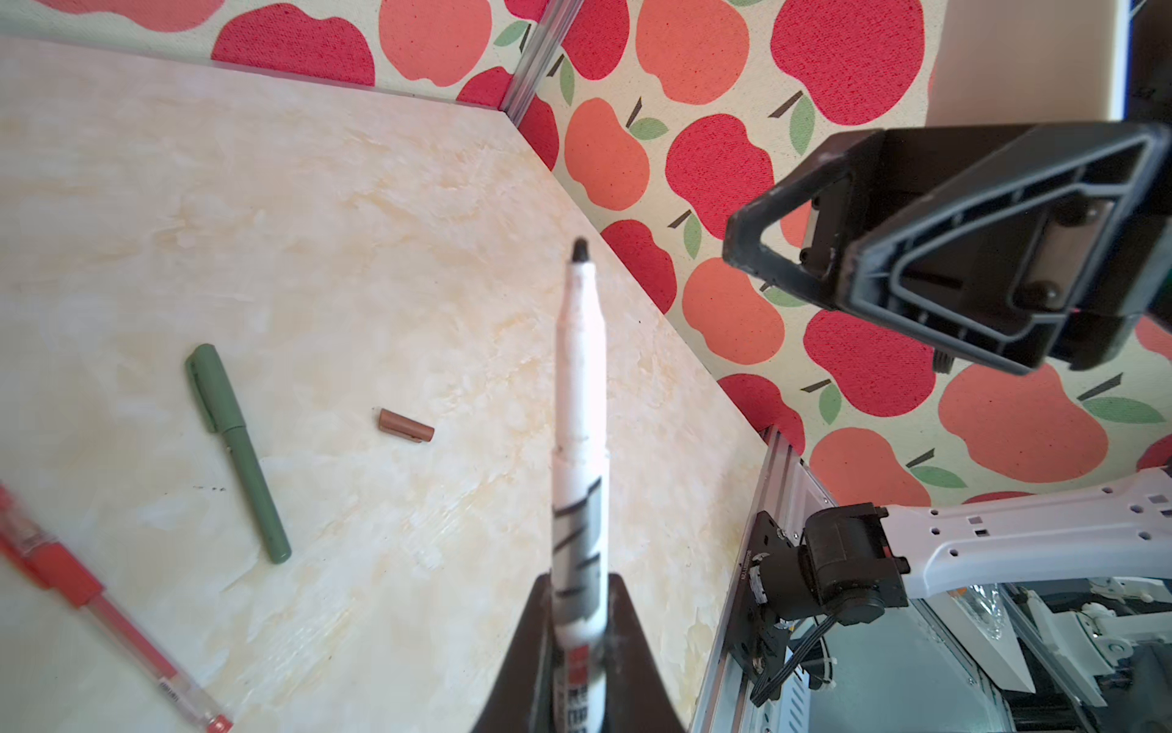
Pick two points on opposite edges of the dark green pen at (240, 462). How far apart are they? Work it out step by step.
Real size ≈ 13.6 cm
Edge pixels: (196, 348), (279, 562)
Size in the image = √((279 - 196)² + (562 - 348)²) = 230 px
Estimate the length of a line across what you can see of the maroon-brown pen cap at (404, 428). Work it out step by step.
Real size ≈ 4.1 cm
Edge pixels: (378, 418), (431, 438)
Size in the image = √((431 - 378)² + (438 - 418)²) = 57 px
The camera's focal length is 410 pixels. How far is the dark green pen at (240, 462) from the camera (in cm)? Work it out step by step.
Distance from the camera = focal length · real size / size in the image = 410 · 13.6 / 230 = 24.2 cm
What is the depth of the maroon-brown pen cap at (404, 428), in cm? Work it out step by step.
Distance from the camera = focal length · real size / size in the image = 410 · 4.1 / 57 = 29.5 cm
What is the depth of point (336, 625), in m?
0.236
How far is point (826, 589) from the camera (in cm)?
38.6
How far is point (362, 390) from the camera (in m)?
0.317
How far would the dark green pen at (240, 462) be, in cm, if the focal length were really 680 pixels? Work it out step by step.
Distance from the camera = focal length · real size / size in the image = 680 · 13.6 / 230 = 40.2 cm
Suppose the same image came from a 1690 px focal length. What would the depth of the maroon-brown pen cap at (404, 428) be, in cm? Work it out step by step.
Distance from the camera = focal length · real size / size in the image = 1690 · 4.1 / 57 = 121.6 cm
